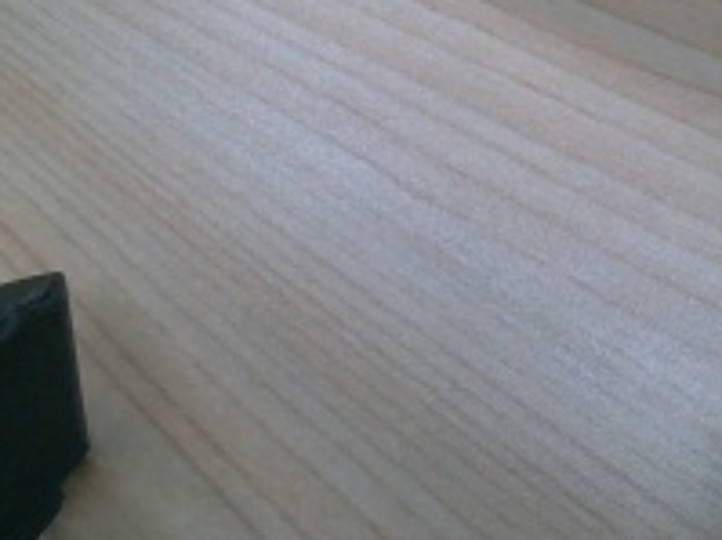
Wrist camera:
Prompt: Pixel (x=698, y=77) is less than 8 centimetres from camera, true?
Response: no

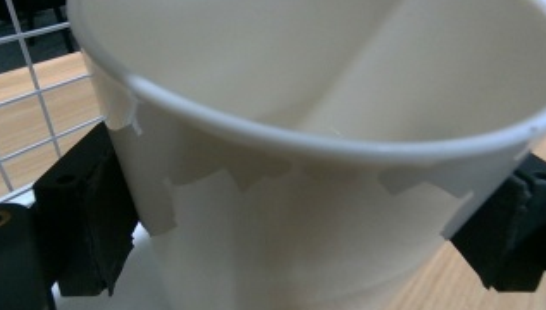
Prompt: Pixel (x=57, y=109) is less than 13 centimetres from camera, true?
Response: no

